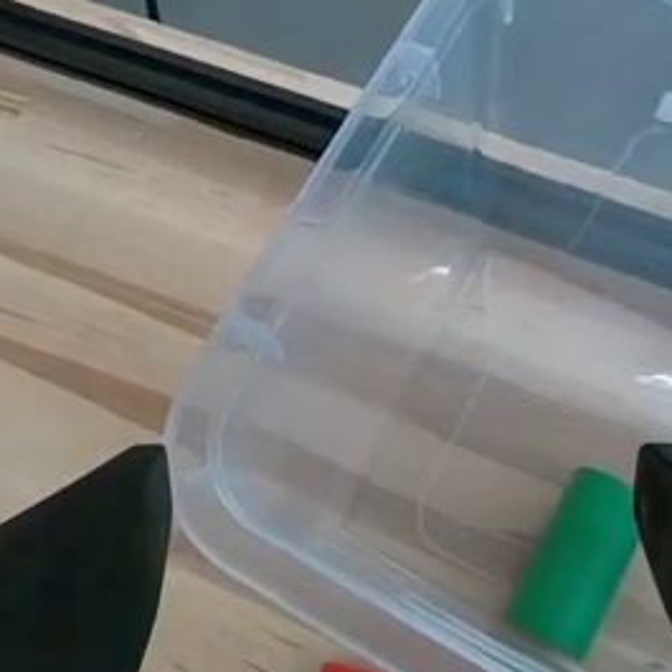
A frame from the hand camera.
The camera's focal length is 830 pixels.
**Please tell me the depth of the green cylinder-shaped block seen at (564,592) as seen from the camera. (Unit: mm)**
291 millimetres

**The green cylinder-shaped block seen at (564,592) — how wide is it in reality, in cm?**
3 centimetres

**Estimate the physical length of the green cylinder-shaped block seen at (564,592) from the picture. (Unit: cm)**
6 centimetres

